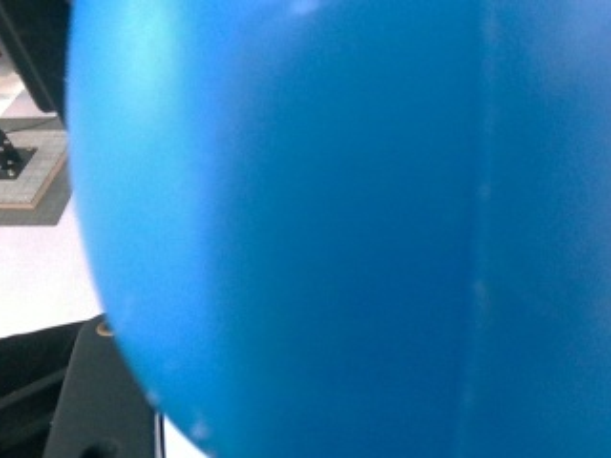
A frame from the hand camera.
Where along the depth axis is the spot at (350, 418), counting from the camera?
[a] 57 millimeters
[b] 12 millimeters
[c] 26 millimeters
a
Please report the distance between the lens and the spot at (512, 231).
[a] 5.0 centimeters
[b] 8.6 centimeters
a
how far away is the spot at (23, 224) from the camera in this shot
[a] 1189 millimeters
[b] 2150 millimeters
a
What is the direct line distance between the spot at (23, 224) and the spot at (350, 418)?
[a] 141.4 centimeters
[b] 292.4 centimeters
a
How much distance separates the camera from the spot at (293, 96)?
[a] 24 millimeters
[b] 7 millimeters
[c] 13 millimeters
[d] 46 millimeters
d
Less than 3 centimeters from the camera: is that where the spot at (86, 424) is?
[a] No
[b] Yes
a
